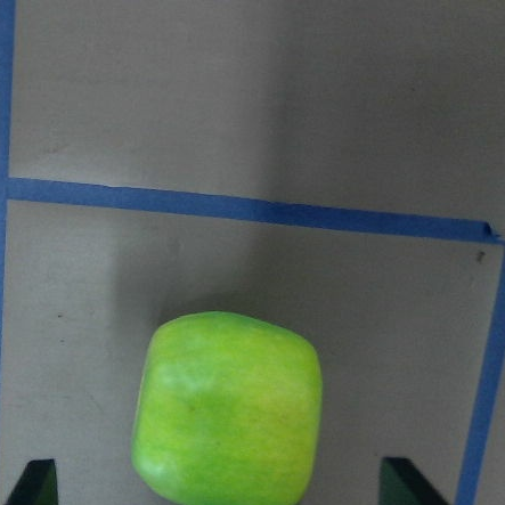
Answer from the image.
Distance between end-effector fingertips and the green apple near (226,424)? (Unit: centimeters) Roughly 2.6 centimeters
